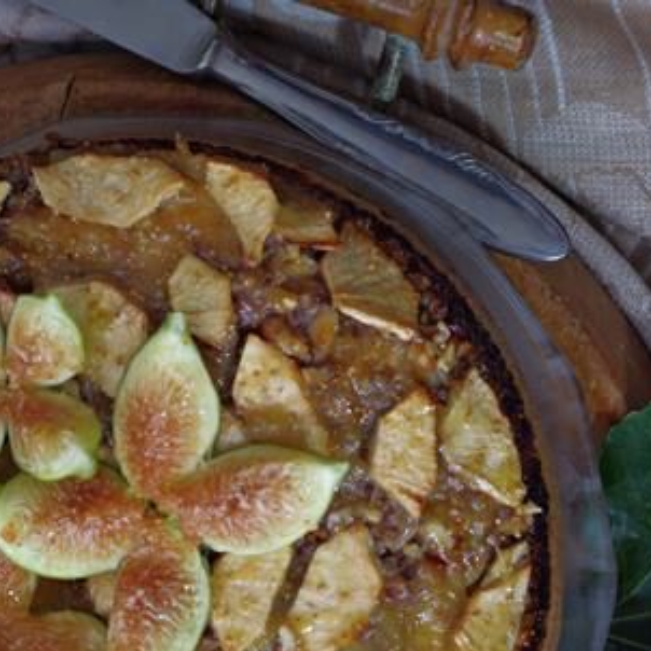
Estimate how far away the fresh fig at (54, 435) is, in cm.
86.2
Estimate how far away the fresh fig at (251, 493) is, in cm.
86.8
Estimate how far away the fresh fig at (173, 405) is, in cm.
86.8
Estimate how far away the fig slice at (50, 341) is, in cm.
86.8
